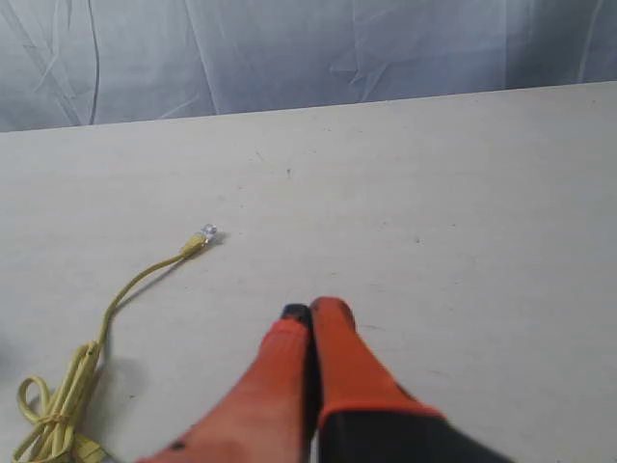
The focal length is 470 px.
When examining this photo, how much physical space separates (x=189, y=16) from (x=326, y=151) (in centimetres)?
34.7

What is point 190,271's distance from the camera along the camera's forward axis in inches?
16.34

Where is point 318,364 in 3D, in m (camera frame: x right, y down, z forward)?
(0.002, 0.033, 0.103)

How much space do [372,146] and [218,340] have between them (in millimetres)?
310

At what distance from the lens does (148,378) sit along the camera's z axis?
328mm

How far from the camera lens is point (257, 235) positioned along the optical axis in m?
0.446

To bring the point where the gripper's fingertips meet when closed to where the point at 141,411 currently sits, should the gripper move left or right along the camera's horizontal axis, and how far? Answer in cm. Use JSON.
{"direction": "left", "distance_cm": 10.8}

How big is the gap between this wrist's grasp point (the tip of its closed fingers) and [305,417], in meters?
0.046

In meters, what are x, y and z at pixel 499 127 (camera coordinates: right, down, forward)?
(0.227, -0.099, 0.564)

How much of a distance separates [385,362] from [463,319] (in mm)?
67

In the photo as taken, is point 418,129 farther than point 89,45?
No

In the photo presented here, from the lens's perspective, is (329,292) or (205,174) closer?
(329,292)

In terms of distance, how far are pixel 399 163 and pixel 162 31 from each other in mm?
460

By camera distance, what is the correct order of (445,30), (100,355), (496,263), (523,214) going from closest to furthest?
(100,355) < (496,263) < (523,214) < (445,30)

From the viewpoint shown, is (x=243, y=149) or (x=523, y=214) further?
(x=243, y=149)

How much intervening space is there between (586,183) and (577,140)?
88 millimetres

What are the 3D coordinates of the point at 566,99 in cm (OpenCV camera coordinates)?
(32.6, -14.1, 60.4)

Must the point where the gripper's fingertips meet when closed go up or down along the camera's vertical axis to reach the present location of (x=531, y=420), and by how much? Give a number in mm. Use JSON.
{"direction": "down", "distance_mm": 85}

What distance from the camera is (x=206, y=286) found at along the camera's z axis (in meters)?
0.397

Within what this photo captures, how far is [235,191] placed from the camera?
51.6 cm

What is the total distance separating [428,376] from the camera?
0.304 meters

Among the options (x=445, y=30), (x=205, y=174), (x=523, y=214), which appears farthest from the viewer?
(x=445, y=30)

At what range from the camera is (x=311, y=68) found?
75.6 centimetres

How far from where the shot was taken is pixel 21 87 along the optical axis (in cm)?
83.9

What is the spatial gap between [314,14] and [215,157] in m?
0.284

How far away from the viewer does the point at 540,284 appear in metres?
0.357

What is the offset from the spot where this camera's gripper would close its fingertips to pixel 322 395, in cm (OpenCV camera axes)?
(0.2, 0.4, -2.1)
